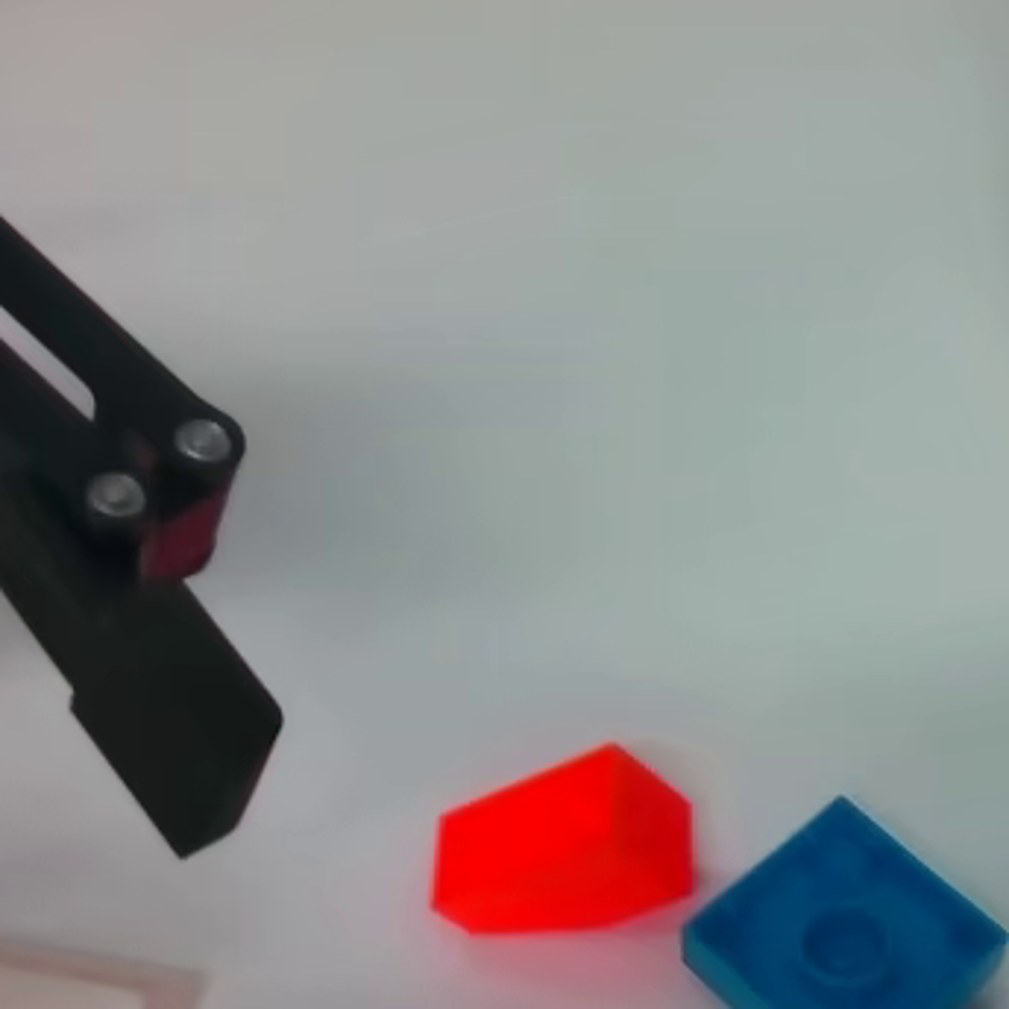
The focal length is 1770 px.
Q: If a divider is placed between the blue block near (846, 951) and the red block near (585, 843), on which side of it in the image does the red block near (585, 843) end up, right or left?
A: left
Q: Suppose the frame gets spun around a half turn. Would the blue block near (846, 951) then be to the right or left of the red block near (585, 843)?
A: left
